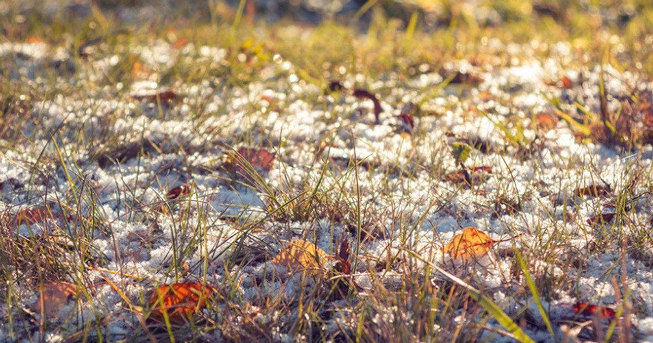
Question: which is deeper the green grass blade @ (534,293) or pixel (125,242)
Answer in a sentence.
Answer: Comparing how far the green grass blade @ (534,293) and pixel (125,242) are from the camera, the farther is pixel (125,242).

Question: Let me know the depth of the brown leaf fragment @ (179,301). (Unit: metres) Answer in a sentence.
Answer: From the lens, the brown leaf fragment @ (179,301) is about 0.717 m away.

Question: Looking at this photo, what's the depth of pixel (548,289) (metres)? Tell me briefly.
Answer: Measured from the camera, pixel (548,289) is 0.727 m away.

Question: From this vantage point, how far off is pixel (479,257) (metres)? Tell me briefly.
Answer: Pixel (479,257) is at a depth of 0.775 m.

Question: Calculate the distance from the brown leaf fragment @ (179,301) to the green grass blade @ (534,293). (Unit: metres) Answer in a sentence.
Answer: From the brown leaf fragment @ (179,301) to the green grass blade @ (534,293) it is 0.266 m.

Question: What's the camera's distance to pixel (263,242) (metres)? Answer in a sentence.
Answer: From the look of it, pixel (263,242) is 0.809 m from the camera.

